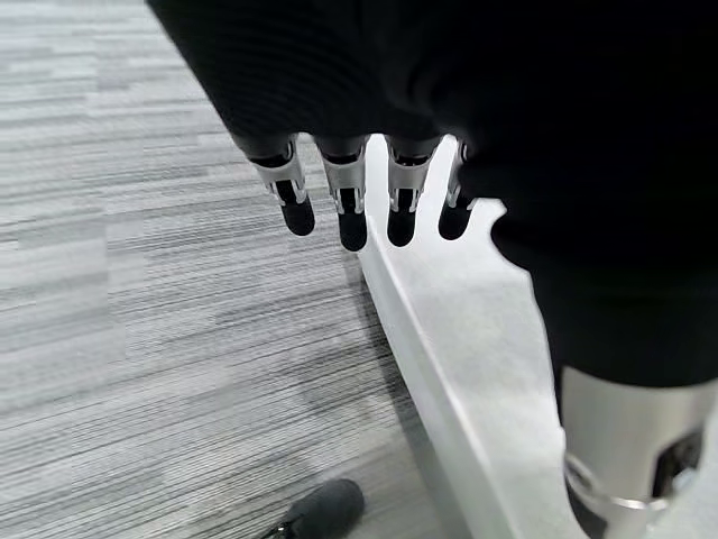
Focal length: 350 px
What is the depth value of the surface at <171, 501>? (in inches) Roughly is fine. Tell me briefly. The distance between the lens and the surface at <171, 501> is 18 inches.
how far is it the surface at <171, 501> to the surface at <419, 85>
(in inches) Roughly is fine. Tell me briefly. The distance separating the surface at <171, 501> and the surface at <419, 85> is roughly 22 inches.
I need to know: is the surface at <294, 335> nearer the camera than the surface at <93, 127> is? Yes.
For this image, is the camera closer to the surface at <84, 410> or not, when compared with the surface at <569, 368>? No.
Now find how far the surface at <294, 335> is from the surface at <460, 222>. (in inches) Roughly is fine. Tell me briefly. The estimated distance from the surface at <294, 335> to the surface at <460, 222> is 18 inches.
